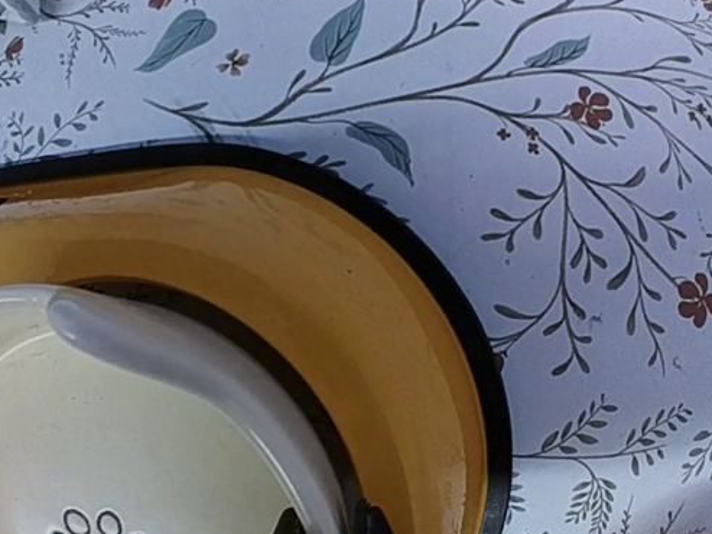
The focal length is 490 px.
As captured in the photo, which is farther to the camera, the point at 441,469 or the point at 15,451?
the point at 441,469

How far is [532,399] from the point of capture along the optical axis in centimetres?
14.4

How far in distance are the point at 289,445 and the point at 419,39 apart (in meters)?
0.136

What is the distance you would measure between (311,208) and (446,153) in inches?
1.82

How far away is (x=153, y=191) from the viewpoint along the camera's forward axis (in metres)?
0.144

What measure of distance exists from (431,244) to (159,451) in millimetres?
97

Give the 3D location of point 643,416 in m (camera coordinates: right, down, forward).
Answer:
(0.097, 0.049, 0.141)

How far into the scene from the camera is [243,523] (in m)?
0.096

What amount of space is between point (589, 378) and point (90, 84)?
0.210 m

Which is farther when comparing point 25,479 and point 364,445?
point 364,445

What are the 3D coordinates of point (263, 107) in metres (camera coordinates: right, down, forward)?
(-0.031, -0.054, 0.158)

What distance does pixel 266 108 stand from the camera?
0.158m

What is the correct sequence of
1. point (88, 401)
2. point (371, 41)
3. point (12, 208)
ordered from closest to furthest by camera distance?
point (88, 401) < point (12, 208) < point (371, 41)

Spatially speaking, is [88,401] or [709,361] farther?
[709,361]

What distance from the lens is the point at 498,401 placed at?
144 millimetres

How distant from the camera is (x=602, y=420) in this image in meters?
0.142

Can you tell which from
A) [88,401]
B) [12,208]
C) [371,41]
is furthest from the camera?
[371,41]

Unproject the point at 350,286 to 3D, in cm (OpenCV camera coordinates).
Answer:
(-0.2, 0.6, 14.3)

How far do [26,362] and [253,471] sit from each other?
59mm

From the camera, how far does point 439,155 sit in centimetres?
15.2

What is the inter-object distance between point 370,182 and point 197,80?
0.073m

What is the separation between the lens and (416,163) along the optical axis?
15.3 cm

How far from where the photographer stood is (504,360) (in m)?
0.146
